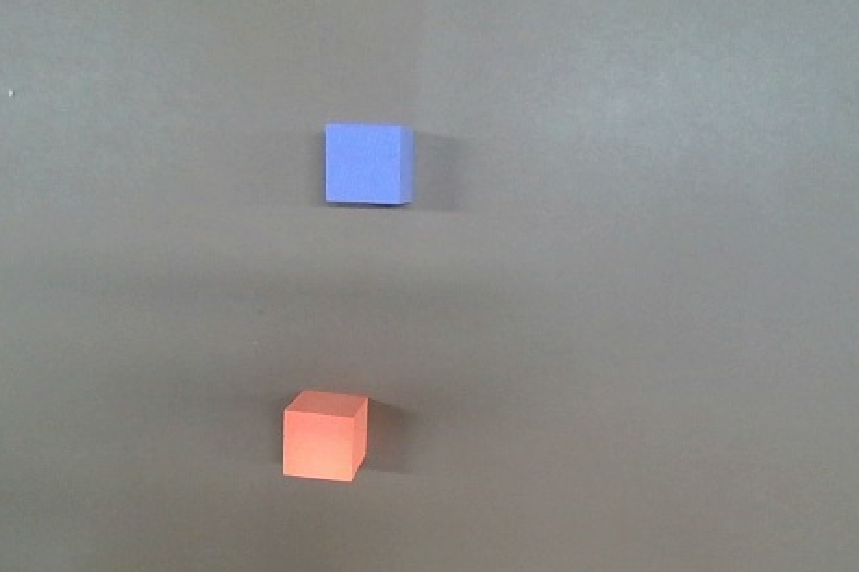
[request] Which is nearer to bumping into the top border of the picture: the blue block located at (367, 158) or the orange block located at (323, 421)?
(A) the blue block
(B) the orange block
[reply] (A)
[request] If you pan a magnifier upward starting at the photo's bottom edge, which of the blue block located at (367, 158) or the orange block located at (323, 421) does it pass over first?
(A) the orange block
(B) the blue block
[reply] (A)
